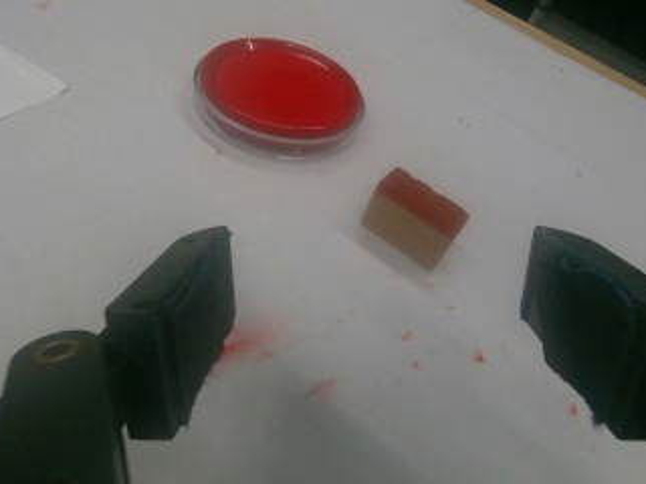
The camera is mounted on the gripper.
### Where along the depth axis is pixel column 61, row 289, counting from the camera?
Close to 0.136 metres.

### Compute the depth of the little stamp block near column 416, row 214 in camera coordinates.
Maybe 0.162 metres.

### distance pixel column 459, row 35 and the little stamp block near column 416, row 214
About 0.238 metres.

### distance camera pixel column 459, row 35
Looks like 0.332 metres.

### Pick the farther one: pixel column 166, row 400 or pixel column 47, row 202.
Pixel column 47, row 202 is more distant.

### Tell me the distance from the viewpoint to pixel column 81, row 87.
Around 0.195 metres.

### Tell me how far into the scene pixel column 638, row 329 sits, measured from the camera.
0.066 metres, roughly.

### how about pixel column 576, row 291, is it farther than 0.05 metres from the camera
Yep.

